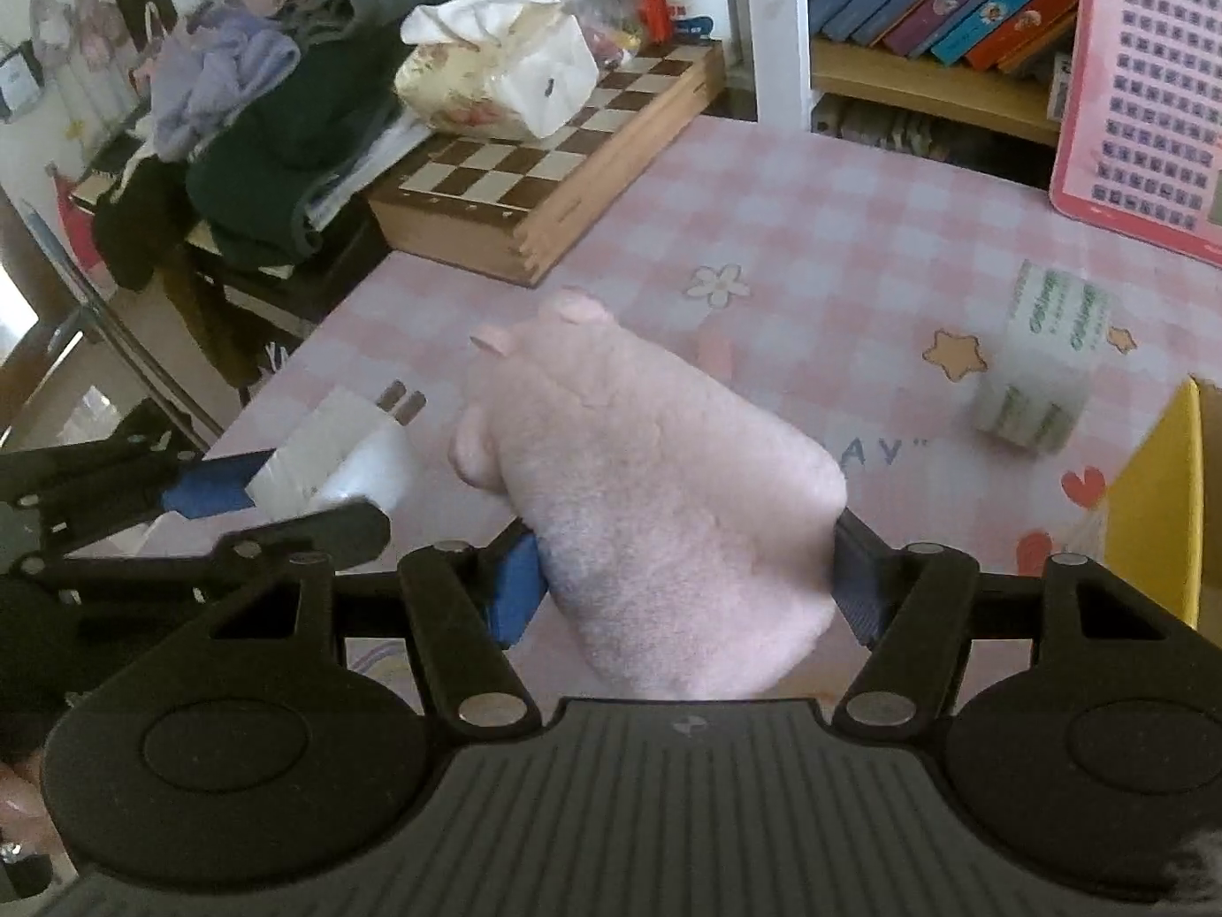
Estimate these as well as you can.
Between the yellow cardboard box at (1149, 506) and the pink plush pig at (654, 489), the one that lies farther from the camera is the yellow cardboard box.
